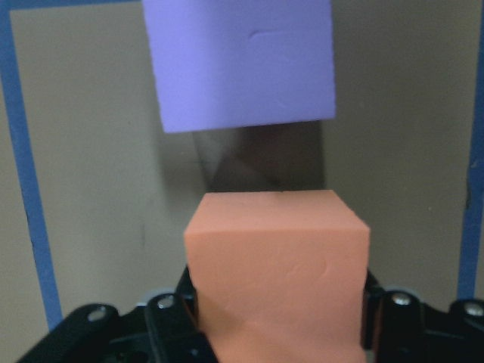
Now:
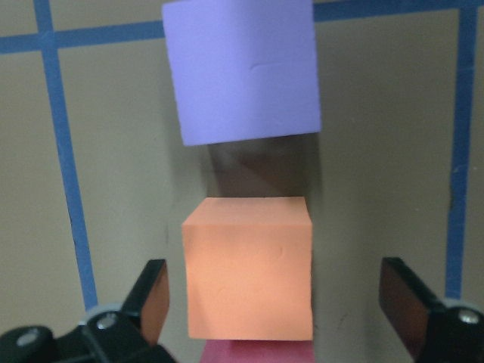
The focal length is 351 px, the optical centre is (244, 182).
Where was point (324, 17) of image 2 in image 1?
out of view
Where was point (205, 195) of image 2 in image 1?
[188, 189]
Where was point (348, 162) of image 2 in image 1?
[355, 153]
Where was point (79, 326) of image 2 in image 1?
on the gripper
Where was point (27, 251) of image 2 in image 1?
out of view
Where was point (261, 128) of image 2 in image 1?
[261, 110]
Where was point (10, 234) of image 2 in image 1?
out of view
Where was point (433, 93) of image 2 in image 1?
[454, 75]
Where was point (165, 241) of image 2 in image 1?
[141, 242]
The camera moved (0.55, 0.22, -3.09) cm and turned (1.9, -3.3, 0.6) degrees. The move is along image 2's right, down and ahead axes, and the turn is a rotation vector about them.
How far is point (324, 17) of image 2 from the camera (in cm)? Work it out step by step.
In image 1: out of view, so can't triangulate
Depth by eye ~ 19.9 cm
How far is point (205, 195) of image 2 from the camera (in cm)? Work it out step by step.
In image 1: (188, 189)
Lens distortion: small
Without the rotation = (188, 189) rotated by (-1.9, 3.3, -0.6) degrees = (209, 201)
Parallax in y = 201 - 195 = 6 px, too small to triangulate
Depth by eye ~ 22.3 cm
